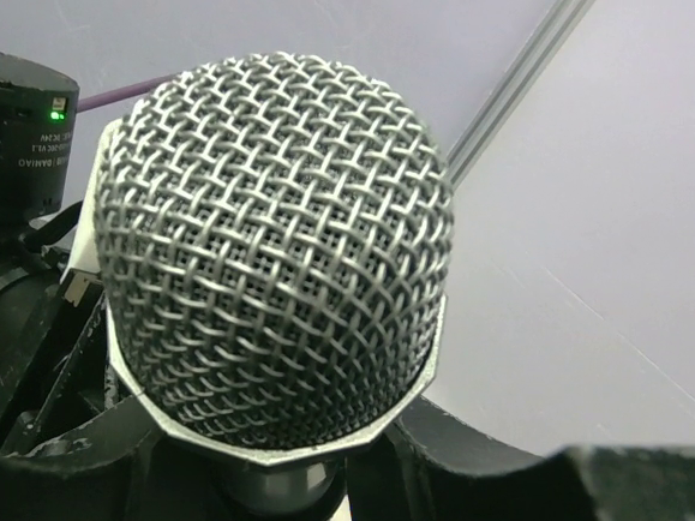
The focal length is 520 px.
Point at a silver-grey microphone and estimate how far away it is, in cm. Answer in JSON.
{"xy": [273, 195], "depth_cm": 6.4}
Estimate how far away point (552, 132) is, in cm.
68.6
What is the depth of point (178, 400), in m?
0.073
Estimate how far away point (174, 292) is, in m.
0.065
